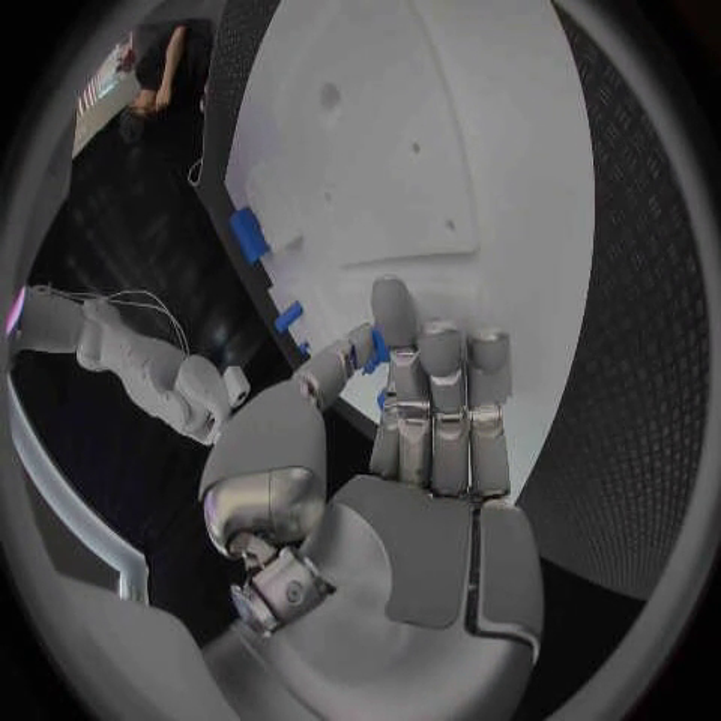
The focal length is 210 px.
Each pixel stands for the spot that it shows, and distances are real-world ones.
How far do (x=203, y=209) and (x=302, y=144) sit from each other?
59.9 cm

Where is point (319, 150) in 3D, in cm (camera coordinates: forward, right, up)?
(9.9, -2.7, 10.4)

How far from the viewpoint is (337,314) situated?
0.204m

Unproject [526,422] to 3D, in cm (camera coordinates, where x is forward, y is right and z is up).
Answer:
(11.0, 11.0, -3.3)

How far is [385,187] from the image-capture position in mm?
88

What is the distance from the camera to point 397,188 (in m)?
0.085

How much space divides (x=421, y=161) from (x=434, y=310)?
2.48 inches

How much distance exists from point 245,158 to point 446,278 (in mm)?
230

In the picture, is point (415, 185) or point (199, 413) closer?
point (415, 185)

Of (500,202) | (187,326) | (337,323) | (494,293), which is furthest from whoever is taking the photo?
(187,326)

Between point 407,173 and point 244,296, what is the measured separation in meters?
0.701

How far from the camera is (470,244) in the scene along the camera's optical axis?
0.077 metres

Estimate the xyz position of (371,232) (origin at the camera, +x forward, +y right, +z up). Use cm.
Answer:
(11.1, 0.5, 6.1)

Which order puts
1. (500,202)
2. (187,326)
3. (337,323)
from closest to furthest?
(500,202) → (337,323) → (187,326)

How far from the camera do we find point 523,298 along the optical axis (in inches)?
3.02

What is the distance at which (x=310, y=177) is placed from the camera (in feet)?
0.384

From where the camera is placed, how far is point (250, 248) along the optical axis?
215 mm

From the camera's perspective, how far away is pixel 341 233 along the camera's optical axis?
0.128 m

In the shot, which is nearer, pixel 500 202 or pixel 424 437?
pixel 500 202

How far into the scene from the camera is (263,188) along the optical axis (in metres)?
0.155

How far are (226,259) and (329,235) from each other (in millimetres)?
594

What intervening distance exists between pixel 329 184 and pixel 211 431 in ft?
1.122

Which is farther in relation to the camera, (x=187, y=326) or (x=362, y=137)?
(x=187, y=326)
